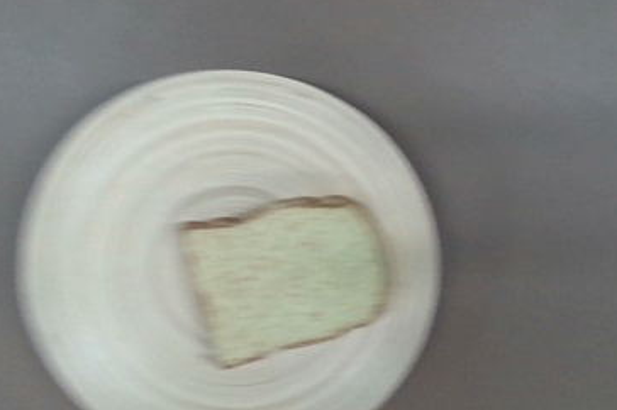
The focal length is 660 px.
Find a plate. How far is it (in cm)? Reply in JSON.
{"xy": [200, 146], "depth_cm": 49.2}
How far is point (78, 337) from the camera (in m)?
0.51
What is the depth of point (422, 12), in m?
0.49
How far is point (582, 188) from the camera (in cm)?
53.6
